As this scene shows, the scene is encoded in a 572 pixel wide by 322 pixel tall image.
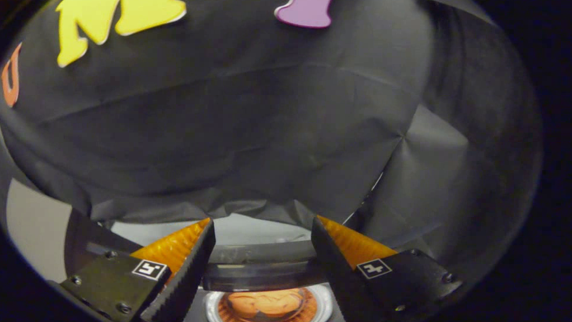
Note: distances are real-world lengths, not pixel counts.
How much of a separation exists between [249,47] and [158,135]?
358 mm

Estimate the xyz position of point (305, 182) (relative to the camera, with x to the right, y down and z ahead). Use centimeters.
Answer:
(6.9, 8.8, 66.2)

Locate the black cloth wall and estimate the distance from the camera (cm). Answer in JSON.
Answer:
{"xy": [237, 111], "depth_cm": 44.9}

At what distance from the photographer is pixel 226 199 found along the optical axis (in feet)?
2.183

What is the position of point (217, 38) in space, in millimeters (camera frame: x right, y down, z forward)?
(-130, -283, 283)

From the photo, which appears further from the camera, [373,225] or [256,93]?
[373,225]

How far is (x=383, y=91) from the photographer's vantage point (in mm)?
421

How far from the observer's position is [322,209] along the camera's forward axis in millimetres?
704

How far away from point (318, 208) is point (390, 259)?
2.123 feet

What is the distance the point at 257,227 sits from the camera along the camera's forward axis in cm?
64.4

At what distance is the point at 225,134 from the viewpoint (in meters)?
0.495

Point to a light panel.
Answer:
[34, 226]

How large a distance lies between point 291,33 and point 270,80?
0.141 metres

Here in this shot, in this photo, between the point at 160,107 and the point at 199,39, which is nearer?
the point at 199,39

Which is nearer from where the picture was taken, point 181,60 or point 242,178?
point 181,60

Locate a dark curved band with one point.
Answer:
[260,274]

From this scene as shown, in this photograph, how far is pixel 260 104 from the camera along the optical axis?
0.448 m

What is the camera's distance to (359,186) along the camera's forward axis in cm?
62.9

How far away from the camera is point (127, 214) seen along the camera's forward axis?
526 millimetres

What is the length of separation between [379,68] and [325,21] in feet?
0.619
